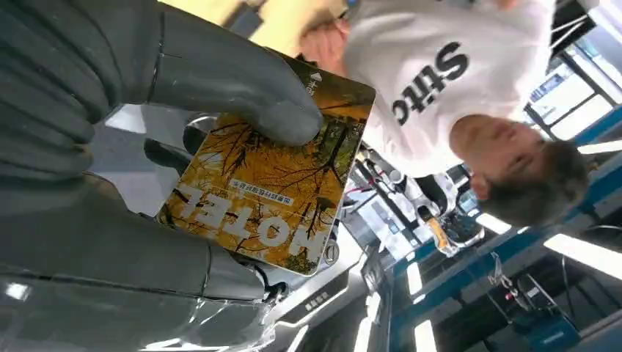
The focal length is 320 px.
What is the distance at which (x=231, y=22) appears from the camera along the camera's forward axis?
1.496 ft

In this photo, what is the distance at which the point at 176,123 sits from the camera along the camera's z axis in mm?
1561
